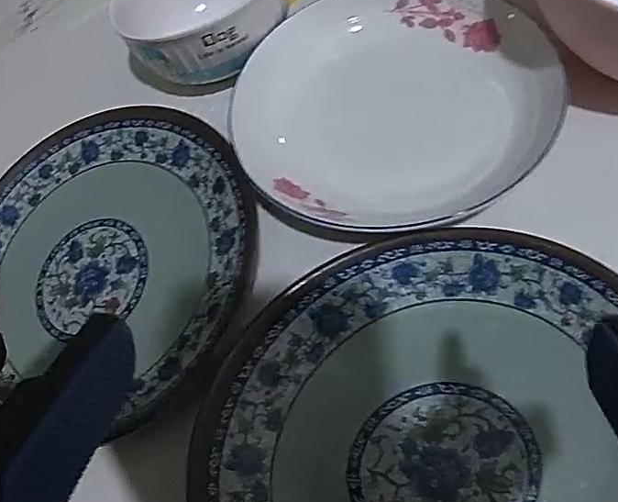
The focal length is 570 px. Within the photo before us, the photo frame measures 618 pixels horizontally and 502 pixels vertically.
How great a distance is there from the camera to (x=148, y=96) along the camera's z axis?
0.35 meters

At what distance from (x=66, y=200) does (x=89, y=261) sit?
5.0 centimetres

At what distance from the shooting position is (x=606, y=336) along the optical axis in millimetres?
99

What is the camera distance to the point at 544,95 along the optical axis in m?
0.25

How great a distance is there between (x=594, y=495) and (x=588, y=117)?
0.618 ft

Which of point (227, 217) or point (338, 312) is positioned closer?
point (338, 312)

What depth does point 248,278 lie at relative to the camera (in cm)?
24.2

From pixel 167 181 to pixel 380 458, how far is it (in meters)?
0.18

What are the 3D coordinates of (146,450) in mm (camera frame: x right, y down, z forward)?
(-74, 92, 238)

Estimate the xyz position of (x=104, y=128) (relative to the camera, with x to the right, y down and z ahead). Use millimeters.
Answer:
(-125, -70, 320)

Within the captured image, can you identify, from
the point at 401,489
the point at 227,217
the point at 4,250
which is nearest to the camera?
the point at 401,489

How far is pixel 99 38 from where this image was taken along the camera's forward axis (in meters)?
0.41

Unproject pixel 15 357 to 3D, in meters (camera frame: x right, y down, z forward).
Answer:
(-0.158, 0.063, 0.273)

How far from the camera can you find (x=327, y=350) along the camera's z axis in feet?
0.76

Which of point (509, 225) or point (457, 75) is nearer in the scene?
point (509, 225)

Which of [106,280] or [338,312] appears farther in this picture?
[106,280]

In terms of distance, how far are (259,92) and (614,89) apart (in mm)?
197

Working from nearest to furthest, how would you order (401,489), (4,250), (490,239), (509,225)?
(401,489) < (490,239) < (509,225) < (4,250)

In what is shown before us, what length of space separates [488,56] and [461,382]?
0.586 feet

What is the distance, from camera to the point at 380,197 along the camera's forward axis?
26.4 cm

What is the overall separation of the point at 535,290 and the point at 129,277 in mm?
193

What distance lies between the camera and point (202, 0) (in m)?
0.35

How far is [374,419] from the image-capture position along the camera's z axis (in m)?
0.22
